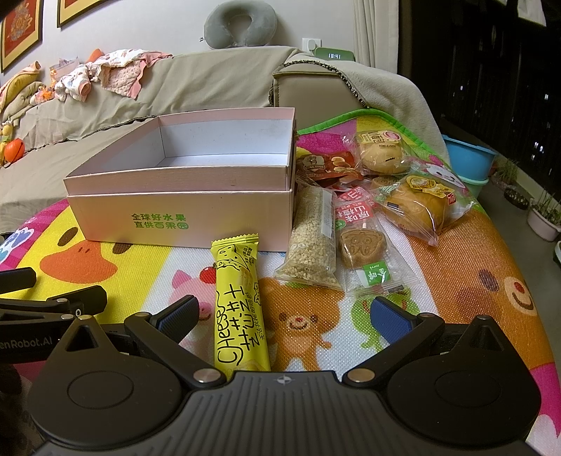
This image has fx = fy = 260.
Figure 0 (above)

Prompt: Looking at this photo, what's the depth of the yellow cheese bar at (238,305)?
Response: Approximately 13.1 cm

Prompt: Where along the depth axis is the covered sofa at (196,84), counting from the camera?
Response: Approximately 88.3 cm

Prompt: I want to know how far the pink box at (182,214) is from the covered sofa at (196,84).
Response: Approximately 96.7 cm

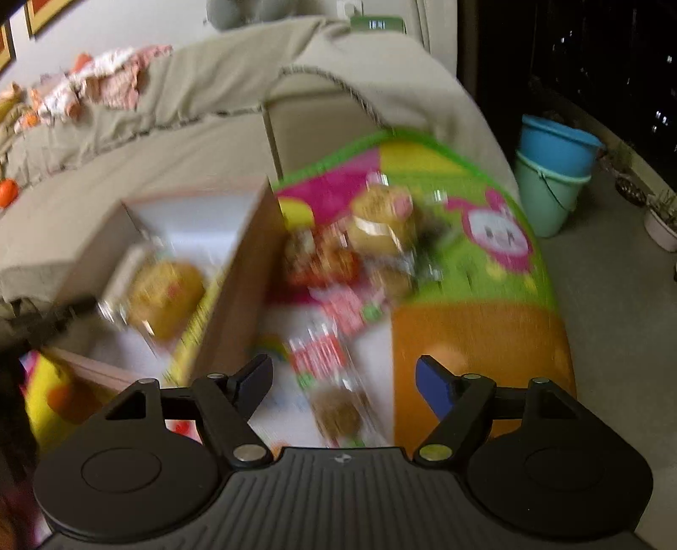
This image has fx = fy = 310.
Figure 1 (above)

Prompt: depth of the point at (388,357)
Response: Approximately 22.0 cm

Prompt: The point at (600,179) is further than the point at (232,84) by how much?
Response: Approximately 55.9 cm

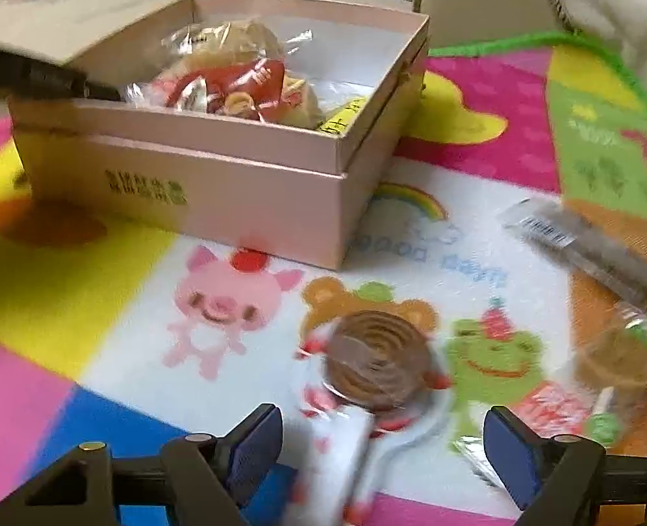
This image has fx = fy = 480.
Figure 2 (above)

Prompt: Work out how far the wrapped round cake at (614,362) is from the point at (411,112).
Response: Approximately 20.9 cm

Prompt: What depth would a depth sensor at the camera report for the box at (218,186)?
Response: Approximately 20.7 cm

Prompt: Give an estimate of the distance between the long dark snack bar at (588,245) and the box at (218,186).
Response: Approximately 18.2 cm

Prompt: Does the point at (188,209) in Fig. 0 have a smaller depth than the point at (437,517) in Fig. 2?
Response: Nope

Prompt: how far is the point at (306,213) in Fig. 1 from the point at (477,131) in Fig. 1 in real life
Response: Approximately 22.4 cm

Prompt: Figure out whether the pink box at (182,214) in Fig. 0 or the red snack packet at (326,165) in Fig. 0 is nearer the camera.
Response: The pink box

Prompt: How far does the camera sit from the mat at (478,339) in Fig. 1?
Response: Approximately 22.0 cm

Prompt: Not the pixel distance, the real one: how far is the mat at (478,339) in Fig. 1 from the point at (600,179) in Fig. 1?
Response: Approximately 194.3 cm

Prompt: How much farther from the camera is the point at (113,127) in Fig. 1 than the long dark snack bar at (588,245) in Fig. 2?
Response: 61.5 cm

